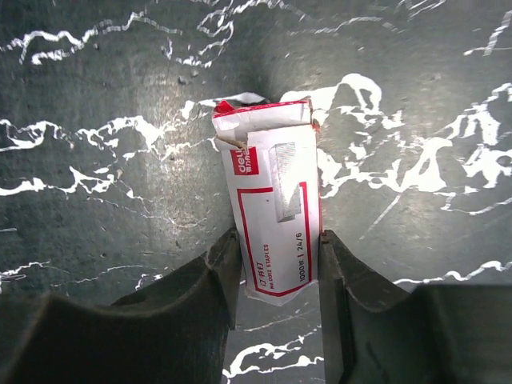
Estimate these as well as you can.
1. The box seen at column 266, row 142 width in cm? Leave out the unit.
3.2
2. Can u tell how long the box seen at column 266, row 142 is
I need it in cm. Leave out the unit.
7.4
